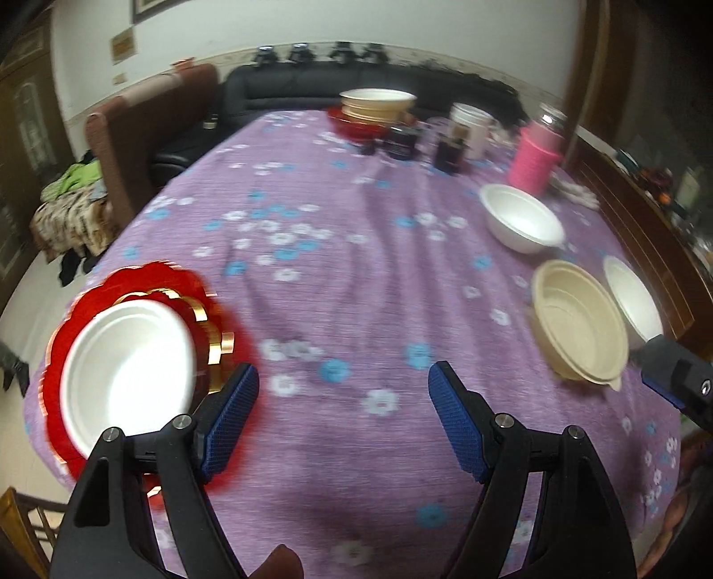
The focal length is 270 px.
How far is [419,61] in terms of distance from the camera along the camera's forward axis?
1137 millimetres

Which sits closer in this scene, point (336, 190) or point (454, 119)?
point (336, 190)

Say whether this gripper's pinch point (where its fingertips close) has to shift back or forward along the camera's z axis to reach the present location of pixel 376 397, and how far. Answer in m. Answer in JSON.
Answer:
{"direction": "forward", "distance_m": 0.063}

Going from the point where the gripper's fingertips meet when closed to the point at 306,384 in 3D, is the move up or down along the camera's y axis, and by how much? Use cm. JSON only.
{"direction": "down", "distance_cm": 3.4}

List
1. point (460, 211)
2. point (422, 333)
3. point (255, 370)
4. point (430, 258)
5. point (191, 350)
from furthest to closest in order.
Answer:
point (460, 211) → point (430, 258) → point (422, 333) → point (191, 350) → point (255, 370)

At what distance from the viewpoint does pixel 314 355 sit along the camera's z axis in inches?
8.37

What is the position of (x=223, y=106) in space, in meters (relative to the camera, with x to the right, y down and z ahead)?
(-0.699, -1.090, 1.232)

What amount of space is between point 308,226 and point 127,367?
24.7 centimetres

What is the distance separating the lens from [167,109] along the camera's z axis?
3.192 ft

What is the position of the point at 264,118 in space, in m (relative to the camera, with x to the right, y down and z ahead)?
(-0.204, -0.452, 0.592)

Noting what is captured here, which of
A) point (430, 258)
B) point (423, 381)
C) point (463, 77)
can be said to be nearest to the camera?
point (423, 381)

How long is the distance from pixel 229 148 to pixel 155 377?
1.492 ft

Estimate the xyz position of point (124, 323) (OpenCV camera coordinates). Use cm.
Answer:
(-18.1, 2.6, 17.4)

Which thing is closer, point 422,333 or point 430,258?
point 422,333

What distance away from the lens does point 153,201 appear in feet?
1.146

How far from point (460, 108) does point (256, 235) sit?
473 millimetres

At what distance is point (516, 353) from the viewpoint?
218mm

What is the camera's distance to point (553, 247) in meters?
0.322

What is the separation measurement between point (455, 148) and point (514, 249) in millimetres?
216

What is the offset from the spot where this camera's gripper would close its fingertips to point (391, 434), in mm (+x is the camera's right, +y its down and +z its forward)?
(35, 67, 45)

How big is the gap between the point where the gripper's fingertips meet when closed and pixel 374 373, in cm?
8.5

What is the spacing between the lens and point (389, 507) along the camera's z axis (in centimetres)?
14.1

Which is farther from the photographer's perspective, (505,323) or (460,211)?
(460,211)

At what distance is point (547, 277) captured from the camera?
0.232 metres

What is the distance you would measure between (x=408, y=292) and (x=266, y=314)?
13.2 cm

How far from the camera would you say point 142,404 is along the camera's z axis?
0.165m
